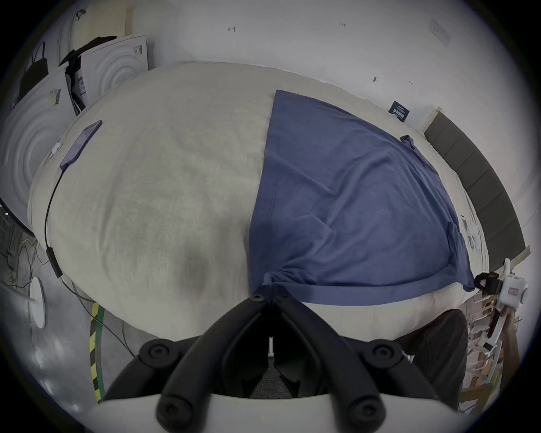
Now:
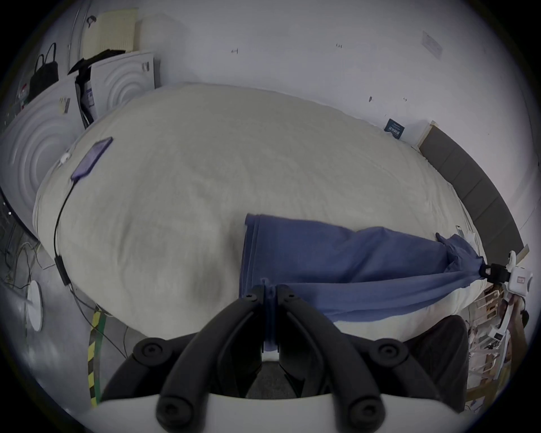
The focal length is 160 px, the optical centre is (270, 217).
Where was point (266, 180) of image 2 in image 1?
[260, 152]
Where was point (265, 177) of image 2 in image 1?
[259, 149]
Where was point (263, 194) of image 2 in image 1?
[255, 167]
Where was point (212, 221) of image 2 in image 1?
[197, 198]
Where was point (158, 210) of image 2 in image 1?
[140, 188]
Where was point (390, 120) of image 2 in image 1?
[394, 102]
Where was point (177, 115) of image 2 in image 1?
[168, 92]
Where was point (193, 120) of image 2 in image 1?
[184, 95]
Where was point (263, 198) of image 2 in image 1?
[255, 171]
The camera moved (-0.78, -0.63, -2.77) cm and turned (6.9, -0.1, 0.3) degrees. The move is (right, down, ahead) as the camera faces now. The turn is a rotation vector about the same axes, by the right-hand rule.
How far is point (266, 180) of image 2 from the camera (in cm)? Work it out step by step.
In image 1: (260, 152)
Lens distortion: small
Corrected for the turn = (260, 152) rotated by (-6.9, 0.1, -0.3) degrees = (260, 174)
Shift in x = 260 − 266 = -6 px, too small to triangulate
Depth by eye ≈ 25.5 cm
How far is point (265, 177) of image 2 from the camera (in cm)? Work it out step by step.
In image 1: (259, 149)
Lens distortion: small
Corrected for the turn = (259, 149) rotated by (-6.9, 0.1, -0.3) degrees = (259, 171)
Shift in x = 259 − 265 = -6 px, too small to triangulate
Depth by eye ≈ 25.8 cm
